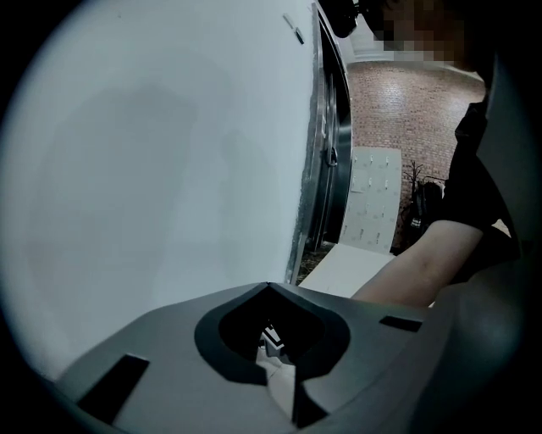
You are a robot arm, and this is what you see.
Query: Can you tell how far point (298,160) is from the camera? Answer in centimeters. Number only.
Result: 42
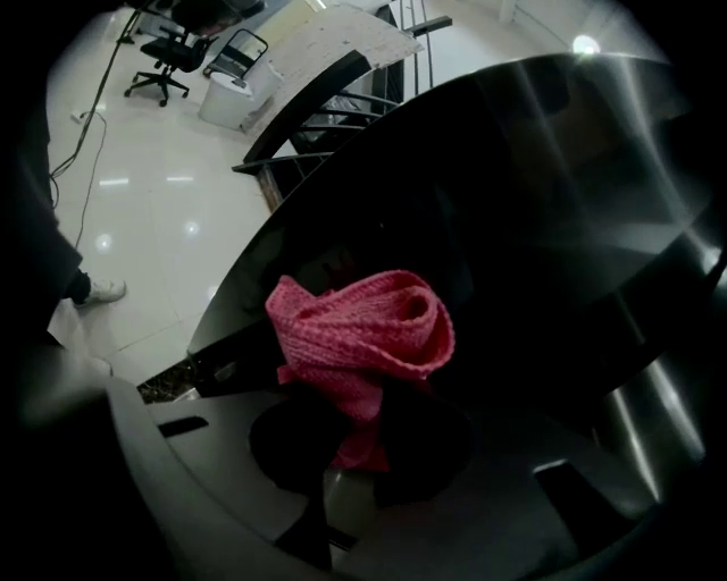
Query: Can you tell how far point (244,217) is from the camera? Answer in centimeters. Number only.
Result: 107
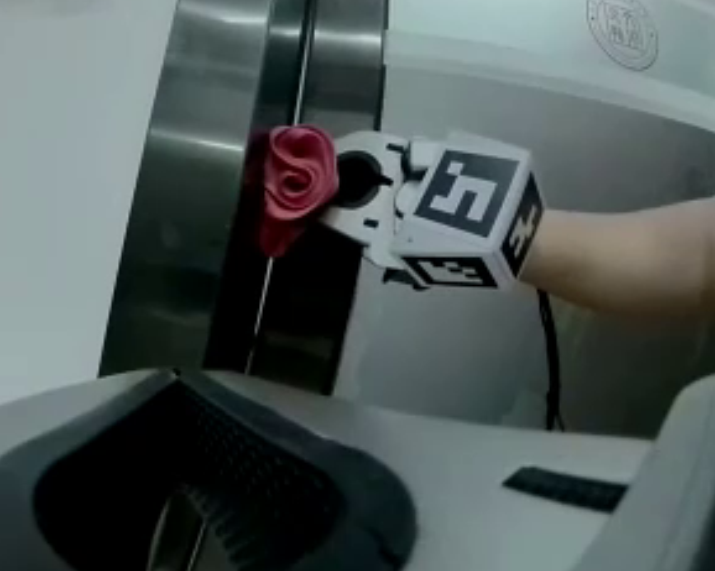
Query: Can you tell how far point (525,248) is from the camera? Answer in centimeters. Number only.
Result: 27
